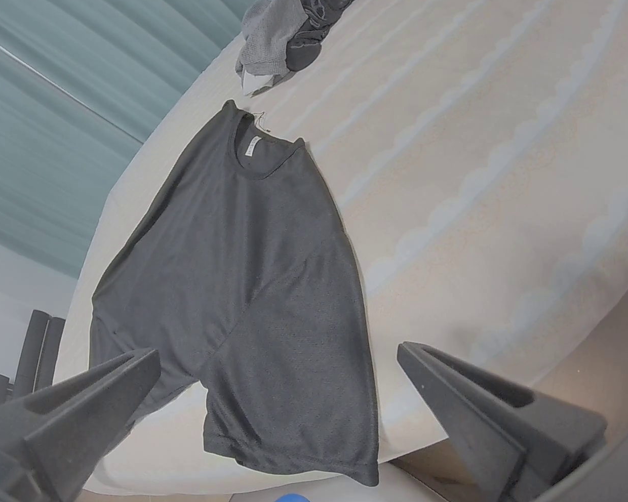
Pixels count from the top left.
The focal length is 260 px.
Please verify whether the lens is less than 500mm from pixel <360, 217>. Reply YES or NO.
YES
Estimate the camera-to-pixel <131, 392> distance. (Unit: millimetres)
68
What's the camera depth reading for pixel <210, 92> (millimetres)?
685
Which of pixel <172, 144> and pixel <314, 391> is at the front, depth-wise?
pixel <314, 391>
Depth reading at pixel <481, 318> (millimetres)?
136
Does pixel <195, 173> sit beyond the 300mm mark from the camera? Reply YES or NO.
YES
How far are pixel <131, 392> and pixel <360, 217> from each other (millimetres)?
183
